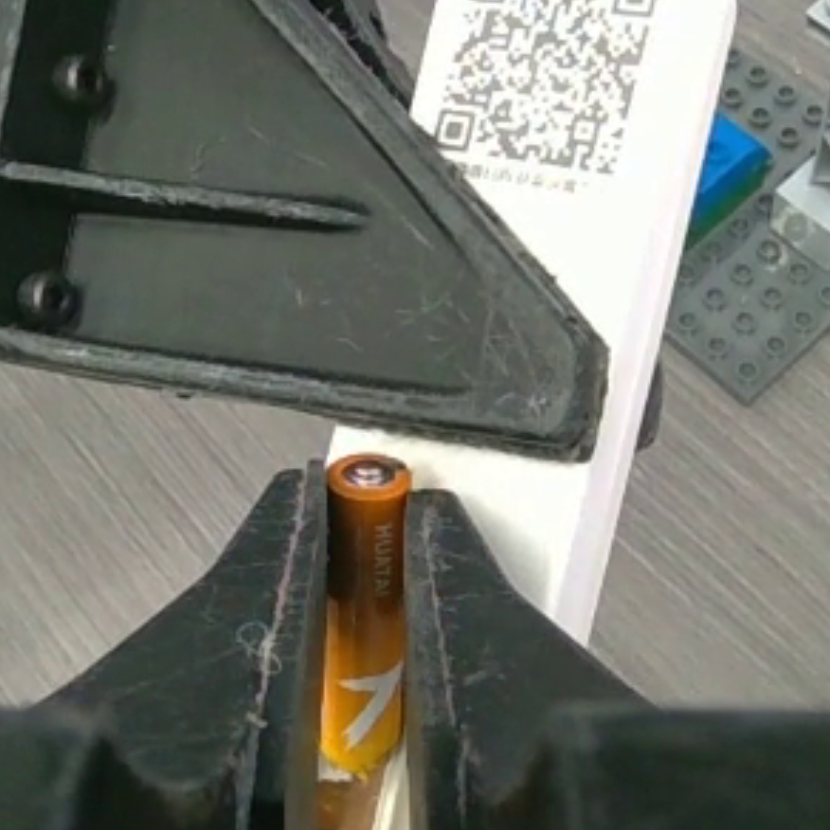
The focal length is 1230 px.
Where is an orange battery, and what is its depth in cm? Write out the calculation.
Location: (362, 478)
Endpoints: (362, 774), (370, 456)
Span in the image = sqrt((370 - 362)**2 + (774 - 456)**2) = 318 px
Real span ~ 3.7 cm
Depth = focal length * real span / span in the image = 1230 * 3.7 / 318 = 14.3 cm
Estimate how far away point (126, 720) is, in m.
0.077
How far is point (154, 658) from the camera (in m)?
0.089
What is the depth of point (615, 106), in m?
0.150
